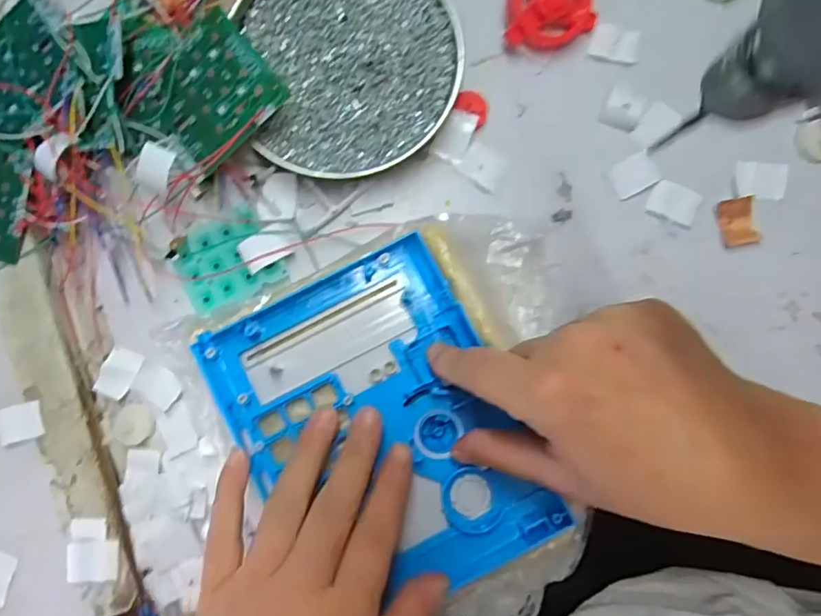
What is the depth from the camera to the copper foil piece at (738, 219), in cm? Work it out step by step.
Edge pixels: (733, 198), (742, 247)
Actual span parallel to the image plane ~ 2.8 cm
Apparent span = sqrt((742 - 733)**2 + (247 - 198)**2) = 50 px
Focal length ~ 540 px
Depth = focal length * actual span / apparent span = 540 * 2.8 / 50 = 30.2 cm
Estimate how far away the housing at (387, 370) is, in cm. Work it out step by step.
Edge pixels: (302, 286), (461, 589)
Actual span parallel to the image plane ~ 17.5 cm
Apparent span = sqrt((461 - 302)**2 + (589 - 286)**2) = 342 px
Depth = focal length * actual span / apparent span = 540 * 17.5 / 342 = 27.6 cm
